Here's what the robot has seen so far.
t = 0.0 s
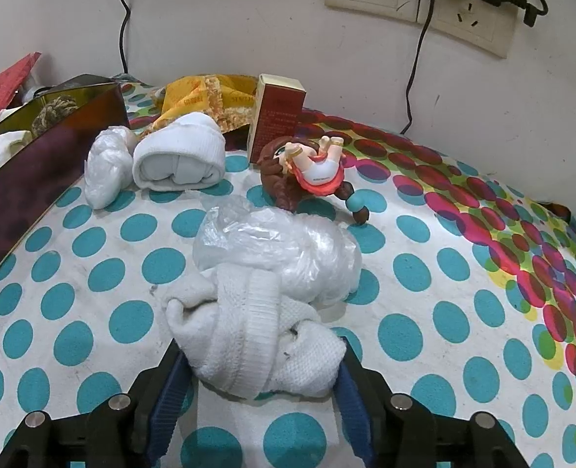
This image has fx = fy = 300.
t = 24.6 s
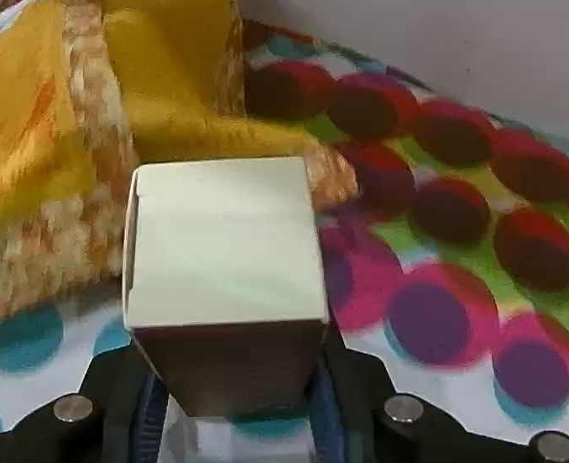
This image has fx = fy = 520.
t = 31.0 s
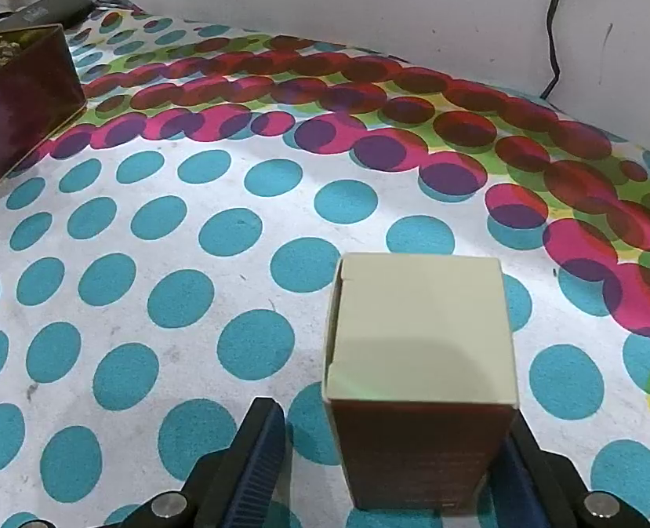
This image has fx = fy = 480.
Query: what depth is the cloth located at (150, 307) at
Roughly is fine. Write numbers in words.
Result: six inches
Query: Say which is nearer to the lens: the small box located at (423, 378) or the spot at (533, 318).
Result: the small box located at (423, 378)
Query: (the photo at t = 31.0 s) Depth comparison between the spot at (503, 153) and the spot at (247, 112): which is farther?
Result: the spot at (247, 112)
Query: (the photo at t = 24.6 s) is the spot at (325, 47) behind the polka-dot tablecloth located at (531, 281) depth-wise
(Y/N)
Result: Y
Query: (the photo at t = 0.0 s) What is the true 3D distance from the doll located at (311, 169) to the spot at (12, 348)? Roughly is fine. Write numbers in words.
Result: eight inches
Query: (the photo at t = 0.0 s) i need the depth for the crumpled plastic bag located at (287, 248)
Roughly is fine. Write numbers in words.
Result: five inches
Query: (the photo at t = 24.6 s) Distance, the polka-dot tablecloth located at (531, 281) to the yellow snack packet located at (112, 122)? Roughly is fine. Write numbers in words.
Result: five inches
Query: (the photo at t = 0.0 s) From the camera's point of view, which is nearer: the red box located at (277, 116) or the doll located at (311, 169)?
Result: the doll
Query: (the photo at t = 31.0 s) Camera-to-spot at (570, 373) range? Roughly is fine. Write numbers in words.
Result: five inches
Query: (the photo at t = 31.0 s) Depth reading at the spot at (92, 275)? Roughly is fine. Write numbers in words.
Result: seven inches
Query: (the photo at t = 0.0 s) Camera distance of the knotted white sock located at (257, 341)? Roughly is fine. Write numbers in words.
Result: four inches
